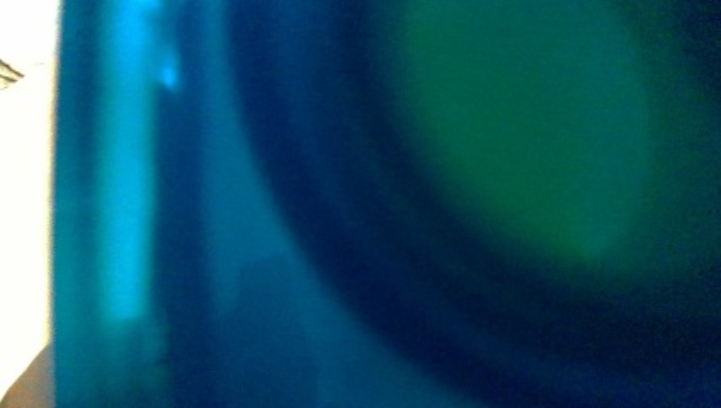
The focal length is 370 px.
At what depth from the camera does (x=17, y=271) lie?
0.23 m

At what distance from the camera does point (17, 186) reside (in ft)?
0.82

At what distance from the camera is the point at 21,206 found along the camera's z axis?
0.25 meters
